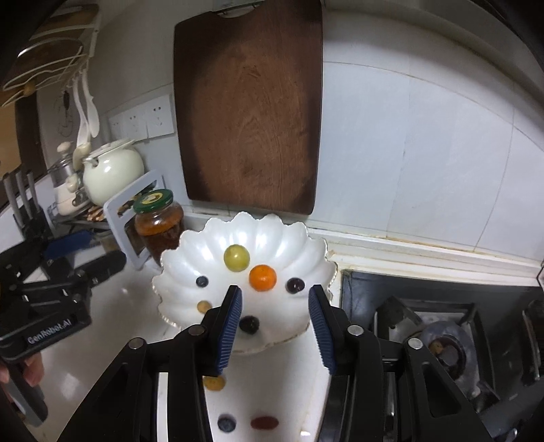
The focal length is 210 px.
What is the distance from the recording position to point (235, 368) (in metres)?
0.239

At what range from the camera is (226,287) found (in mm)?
348

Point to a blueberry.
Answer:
[227,424]

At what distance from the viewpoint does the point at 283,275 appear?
369 mm

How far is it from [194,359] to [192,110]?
1.258 ft

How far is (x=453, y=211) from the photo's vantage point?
11.91 inches

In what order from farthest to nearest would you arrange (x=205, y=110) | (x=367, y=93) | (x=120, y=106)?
(x=120, y=106) → (x=205, y=110) → (x=367, y=93)

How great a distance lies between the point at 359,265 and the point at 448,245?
224mm

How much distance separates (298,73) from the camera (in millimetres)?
237

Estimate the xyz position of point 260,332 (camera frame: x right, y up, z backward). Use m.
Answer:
(-0.020, -0.140, -0.275)

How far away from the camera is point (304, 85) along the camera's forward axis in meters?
0.246

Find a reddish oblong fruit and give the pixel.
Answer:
(264,422)

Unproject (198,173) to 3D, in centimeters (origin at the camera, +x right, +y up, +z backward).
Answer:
(-15.2, 11.9, -38.4)

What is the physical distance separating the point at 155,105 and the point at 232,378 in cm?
52.2

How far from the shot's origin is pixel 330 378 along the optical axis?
0.221 m

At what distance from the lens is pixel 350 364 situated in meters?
0.065

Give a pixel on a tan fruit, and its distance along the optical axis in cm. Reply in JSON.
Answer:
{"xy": [214, 383], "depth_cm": 20.1}

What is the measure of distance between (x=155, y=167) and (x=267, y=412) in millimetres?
541

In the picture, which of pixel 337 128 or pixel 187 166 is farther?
pixel 187 166
